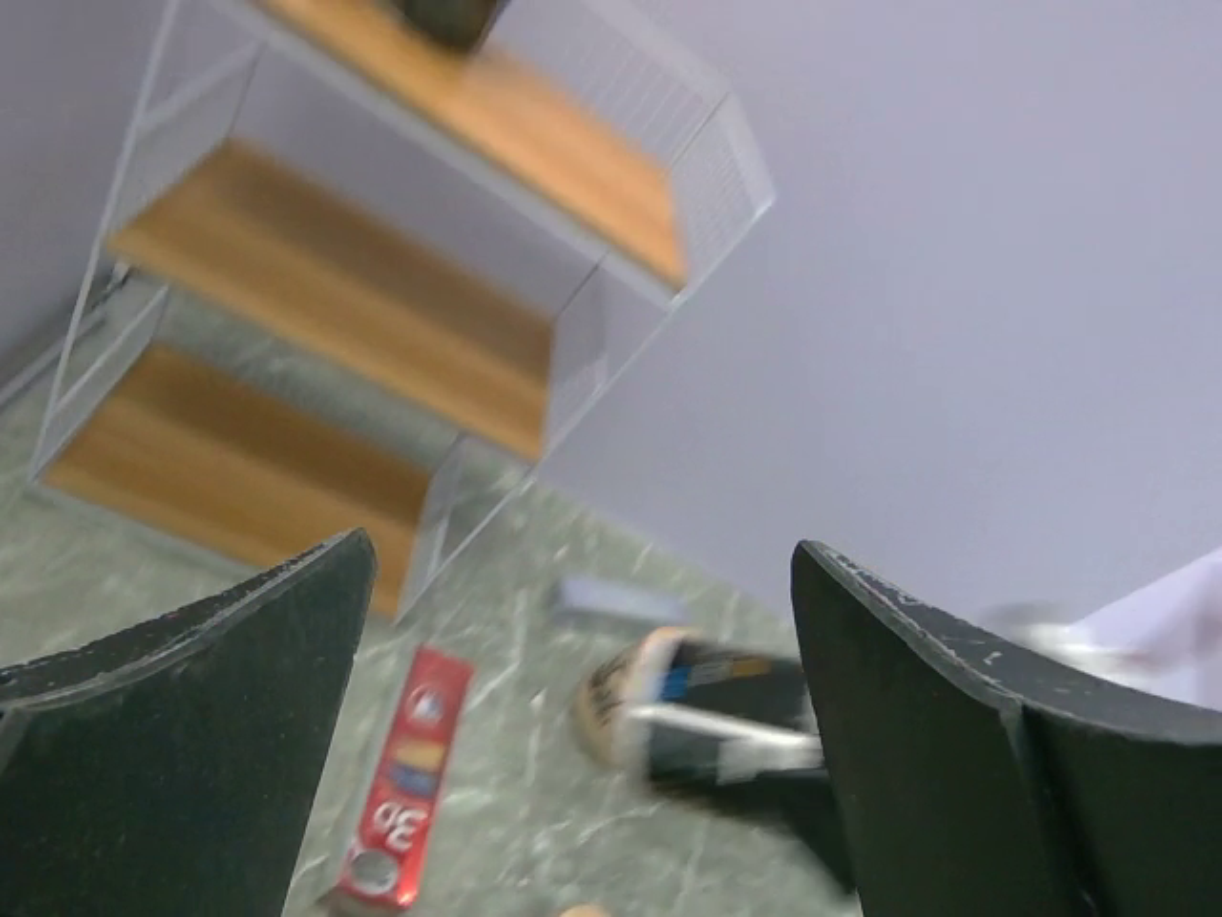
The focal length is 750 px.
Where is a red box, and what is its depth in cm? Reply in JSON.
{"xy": [384, 860], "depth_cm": 51.0}
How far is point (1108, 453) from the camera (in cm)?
82.8
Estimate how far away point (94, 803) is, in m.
0.071
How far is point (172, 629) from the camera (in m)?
0.094
